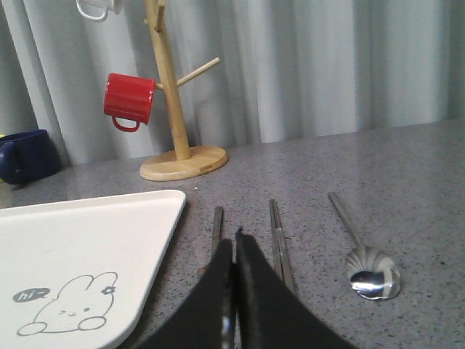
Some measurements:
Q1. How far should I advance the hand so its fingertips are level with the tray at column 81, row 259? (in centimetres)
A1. 20.2 cm

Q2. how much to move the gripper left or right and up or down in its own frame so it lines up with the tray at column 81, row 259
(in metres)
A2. left: 0.151 m, then down: 0.141 m

